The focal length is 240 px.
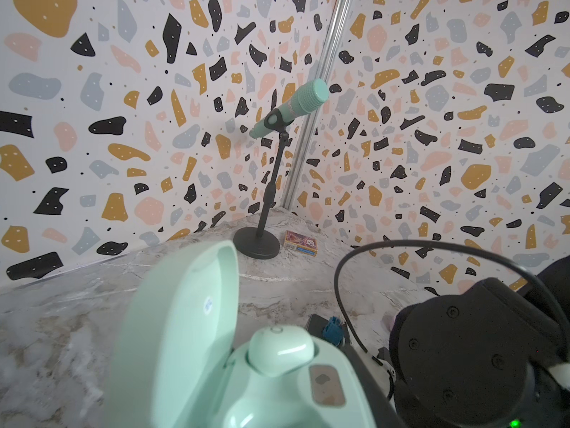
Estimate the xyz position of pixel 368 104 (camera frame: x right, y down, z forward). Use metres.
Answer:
(0.248, -0.302, 0.721)

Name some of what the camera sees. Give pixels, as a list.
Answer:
- open charging case (179, 334)

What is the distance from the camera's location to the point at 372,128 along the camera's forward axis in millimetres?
728

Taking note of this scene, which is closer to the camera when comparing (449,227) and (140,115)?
(140,115)

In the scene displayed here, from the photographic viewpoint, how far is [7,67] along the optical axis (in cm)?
26.7

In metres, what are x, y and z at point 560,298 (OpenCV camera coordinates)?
(0.175, 0.050, 0.146)

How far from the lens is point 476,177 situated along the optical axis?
24.27 inches

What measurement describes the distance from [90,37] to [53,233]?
0.848 ft

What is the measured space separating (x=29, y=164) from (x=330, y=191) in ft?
2.318

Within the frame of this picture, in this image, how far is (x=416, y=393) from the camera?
4.70 inches

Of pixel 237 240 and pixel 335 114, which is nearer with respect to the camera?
pixel 237 240

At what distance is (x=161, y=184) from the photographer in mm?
474

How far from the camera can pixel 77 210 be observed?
375mm

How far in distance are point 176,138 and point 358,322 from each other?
47.9 centimetres

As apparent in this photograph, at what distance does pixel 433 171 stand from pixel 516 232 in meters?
0.238

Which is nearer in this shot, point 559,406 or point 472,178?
point 559,406

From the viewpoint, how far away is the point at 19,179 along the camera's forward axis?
308mm

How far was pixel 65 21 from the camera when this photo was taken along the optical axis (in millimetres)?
289
